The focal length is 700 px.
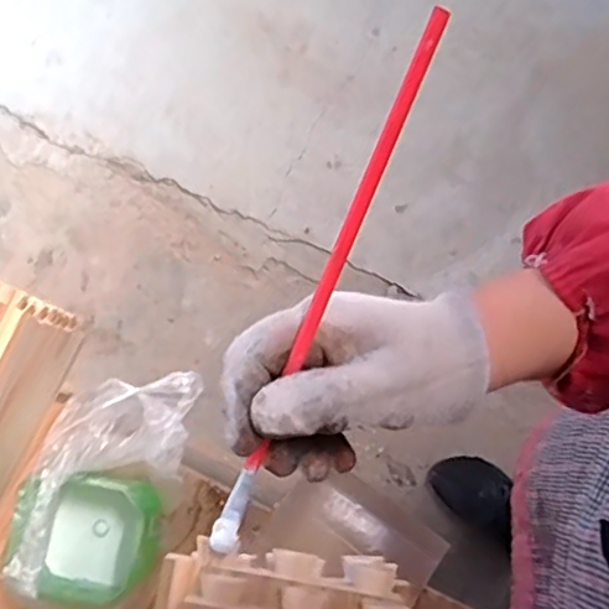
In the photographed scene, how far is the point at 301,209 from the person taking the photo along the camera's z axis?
1.36 metres

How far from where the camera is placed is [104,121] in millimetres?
1430

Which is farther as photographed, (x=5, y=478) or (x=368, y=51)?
(x=368, y=51)

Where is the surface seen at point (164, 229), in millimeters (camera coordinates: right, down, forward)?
(-277, -148, 1383)

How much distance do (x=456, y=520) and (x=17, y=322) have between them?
3.114 ft

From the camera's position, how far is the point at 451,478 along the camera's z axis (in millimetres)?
1232

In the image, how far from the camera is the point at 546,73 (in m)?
1.48

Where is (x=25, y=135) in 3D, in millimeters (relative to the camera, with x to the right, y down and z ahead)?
(-569, -344, 1418)

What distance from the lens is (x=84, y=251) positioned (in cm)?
138.3

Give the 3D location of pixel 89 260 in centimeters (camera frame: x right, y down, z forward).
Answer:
(-42.4, -8.7, 138.0)

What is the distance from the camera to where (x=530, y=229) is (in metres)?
0.39

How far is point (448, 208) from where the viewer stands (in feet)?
4.40

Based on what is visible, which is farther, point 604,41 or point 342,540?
point 604,41

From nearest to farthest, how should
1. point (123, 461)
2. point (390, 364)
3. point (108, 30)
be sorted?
point (390, 364)
point (123, 461)
point (108, 30)

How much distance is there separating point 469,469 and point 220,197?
2.256ft

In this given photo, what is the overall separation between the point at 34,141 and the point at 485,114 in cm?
91.9

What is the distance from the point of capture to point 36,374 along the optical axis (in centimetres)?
51.7

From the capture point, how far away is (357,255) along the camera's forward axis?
1376 millimetres

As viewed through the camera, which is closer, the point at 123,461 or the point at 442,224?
the point at 123,461

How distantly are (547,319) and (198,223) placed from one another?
110.8cm

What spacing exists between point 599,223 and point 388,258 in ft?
3.38

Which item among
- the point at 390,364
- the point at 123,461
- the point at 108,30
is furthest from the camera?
the point at 108,30

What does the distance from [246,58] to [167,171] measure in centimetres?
29.7
